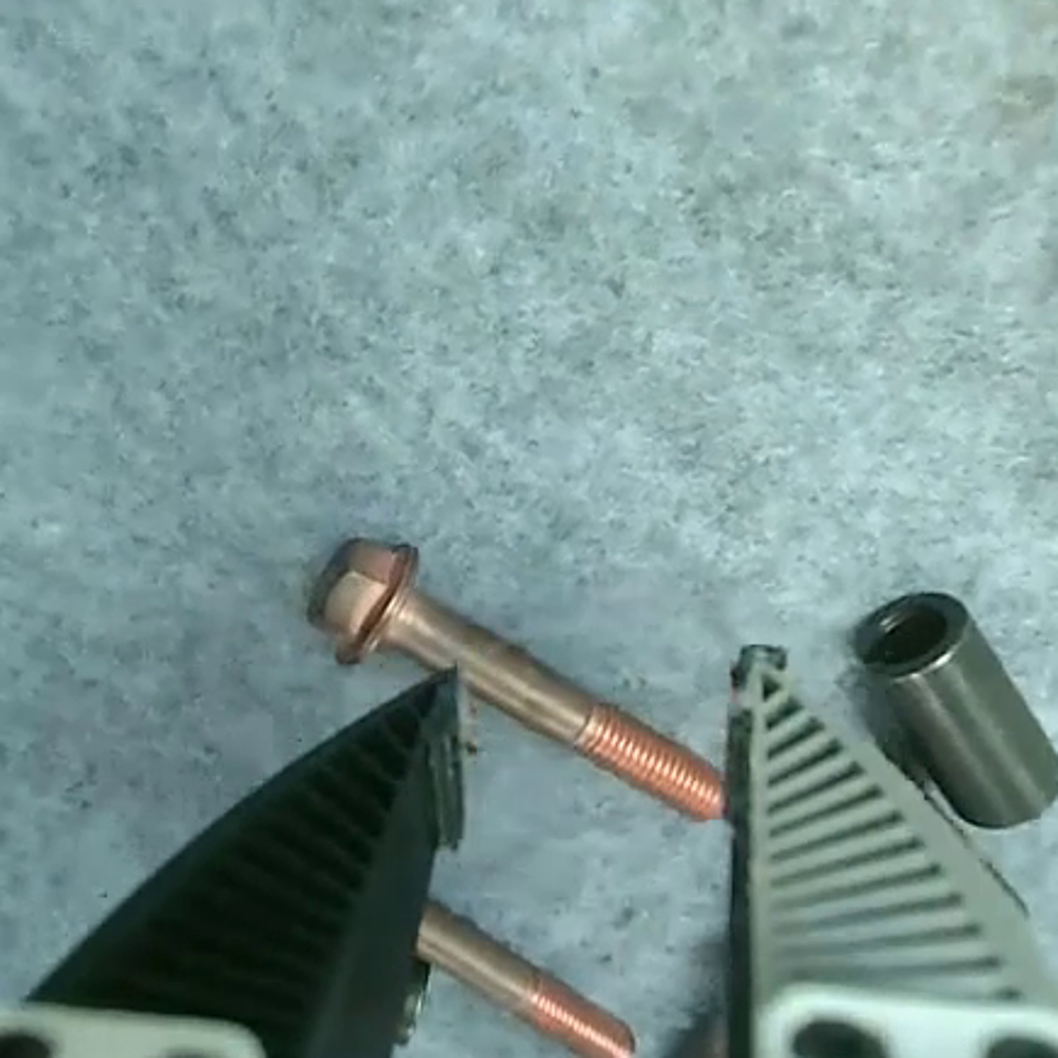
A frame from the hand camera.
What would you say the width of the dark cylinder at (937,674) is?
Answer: Around 0.017 m, I'd say.
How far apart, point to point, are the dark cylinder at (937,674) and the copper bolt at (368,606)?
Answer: Best guess: 0.080 m.
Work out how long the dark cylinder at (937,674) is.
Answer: Maybe 0.038 m.
